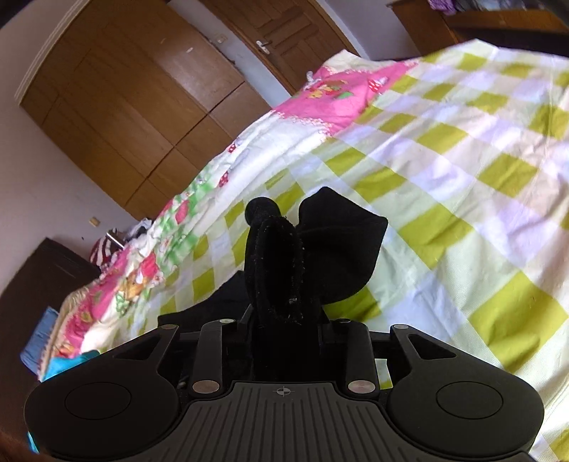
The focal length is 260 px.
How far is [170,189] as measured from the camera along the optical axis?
2.235 m

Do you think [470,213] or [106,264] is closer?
[470,213]

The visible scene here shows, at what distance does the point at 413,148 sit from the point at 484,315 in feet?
0.773

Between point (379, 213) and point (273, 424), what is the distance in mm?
248

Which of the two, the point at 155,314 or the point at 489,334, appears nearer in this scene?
the point at 489,334

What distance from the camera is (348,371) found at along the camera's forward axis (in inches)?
2.50

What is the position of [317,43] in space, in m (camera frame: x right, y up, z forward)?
(0.331, 2.050, 2.113)

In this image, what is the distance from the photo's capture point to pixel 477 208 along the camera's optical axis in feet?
0.620

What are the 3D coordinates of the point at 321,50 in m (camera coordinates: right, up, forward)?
(0.369, 1.989, 2.164)

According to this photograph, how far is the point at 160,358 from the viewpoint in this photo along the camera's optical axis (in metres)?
0.065

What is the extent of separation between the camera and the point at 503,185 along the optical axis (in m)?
0.181

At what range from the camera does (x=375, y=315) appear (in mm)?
206

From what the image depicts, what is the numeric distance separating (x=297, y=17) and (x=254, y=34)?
0.486 metres

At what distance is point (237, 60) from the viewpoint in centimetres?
211.4

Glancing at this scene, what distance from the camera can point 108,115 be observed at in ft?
5.653

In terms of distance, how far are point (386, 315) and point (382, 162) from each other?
211 millimetres

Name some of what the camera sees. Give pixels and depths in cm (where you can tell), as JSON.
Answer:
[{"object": "garment", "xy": [338, 245]}, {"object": "bed", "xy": [462, 171], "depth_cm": 22.4}]

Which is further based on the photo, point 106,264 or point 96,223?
point 96,223
